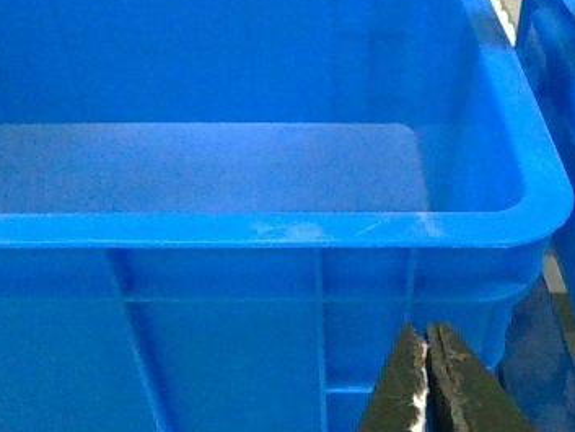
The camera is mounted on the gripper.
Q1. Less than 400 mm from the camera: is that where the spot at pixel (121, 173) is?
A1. No.

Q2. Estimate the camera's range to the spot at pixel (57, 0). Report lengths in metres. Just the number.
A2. 0.482

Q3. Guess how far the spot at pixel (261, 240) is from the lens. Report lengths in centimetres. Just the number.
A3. 18.8

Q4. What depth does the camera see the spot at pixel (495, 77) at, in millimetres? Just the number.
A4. 263

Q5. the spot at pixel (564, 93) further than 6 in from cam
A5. Yes.

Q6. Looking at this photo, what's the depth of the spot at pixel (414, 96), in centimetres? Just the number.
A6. 49.4

